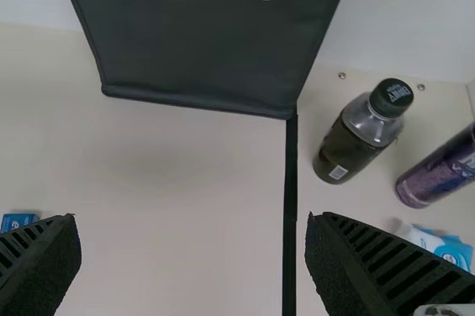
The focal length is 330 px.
the dark bottle at (370,122)_width: 0.066 m
the purple can at (456,164)/the black strip at (292,132) farther from lens: the black strip
real length of the dark bottle at (370,122): 0.165 m
spatial distance the blue box at (17,218) to the dark bottle at (370,122): 0.438 m
